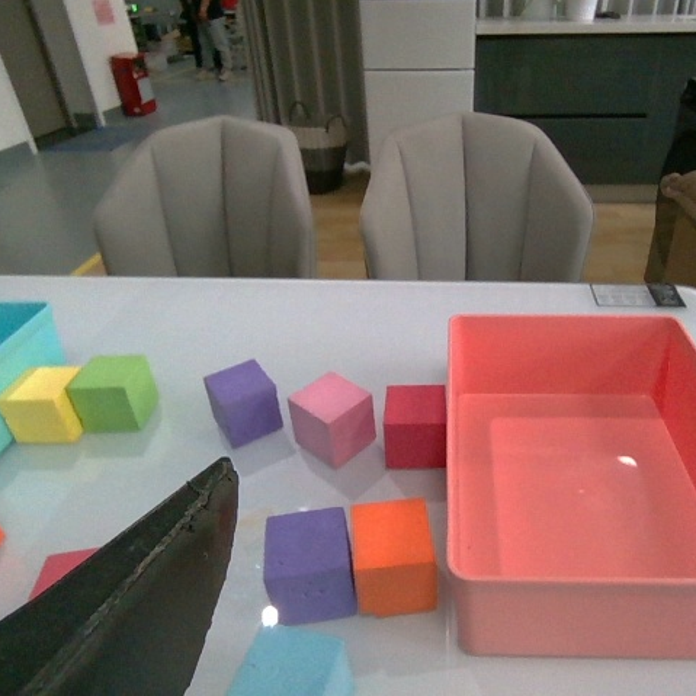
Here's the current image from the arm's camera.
Relative to the camera, the turquoise bin at (10,339) sits at a depth of 615mm.
As far as I can tell, the purple cube at (307,549) is 430mm from the camera.
The vector from the pink bin at (595,430) to the purple cube at (307,549) has a length of 341mm.
A grasp on the purple cube at (307,549) requires a jaw opening of about 64mm.
From where the picture was taken, the pink bin at (595,430) is about 628mm away.
